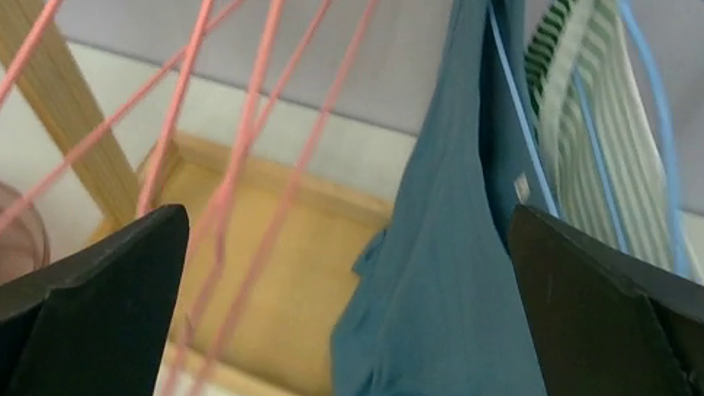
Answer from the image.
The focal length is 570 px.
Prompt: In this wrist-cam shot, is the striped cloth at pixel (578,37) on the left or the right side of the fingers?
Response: right

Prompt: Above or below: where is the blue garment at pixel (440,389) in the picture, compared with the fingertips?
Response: below

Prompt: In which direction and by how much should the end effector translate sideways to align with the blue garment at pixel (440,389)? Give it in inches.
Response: right by 2.8

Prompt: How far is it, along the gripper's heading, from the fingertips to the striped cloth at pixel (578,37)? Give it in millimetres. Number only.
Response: 167

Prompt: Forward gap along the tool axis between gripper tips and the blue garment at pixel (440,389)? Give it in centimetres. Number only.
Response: 6.0

